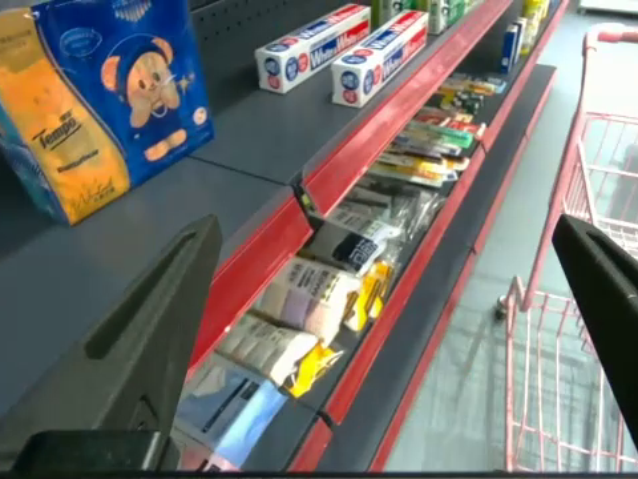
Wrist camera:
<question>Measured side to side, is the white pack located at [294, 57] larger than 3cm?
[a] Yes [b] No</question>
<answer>[a] Yes</answer>
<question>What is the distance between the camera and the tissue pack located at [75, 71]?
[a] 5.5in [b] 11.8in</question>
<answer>[b] 11.8in</answer>
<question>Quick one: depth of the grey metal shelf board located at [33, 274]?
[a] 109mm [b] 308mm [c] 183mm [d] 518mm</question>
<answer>[b] 308mm</answer>
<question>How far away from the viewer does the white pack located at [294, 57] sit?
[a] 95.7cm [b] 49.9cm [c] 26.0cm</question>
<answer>[b] 49.9cm</answer>
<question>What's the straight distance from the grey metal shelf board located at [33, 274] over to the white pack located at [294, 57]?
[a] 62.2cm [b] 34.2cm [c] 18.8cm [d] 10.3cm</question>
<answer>[b] 34.2cm</answer>
